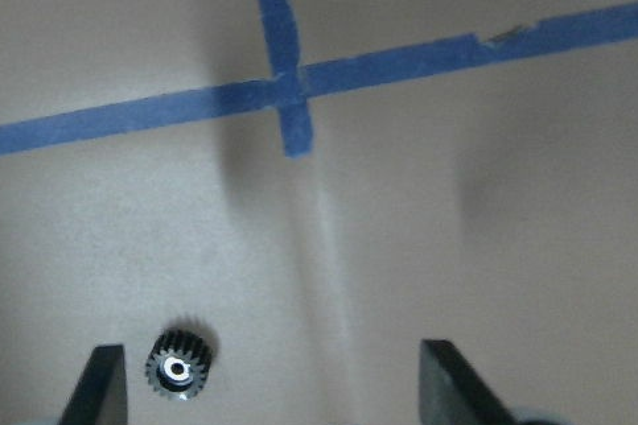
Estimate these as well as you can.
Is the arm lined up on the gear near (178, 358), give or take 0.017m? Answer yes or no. No
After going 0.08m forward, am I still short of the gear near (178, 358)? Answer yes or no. No
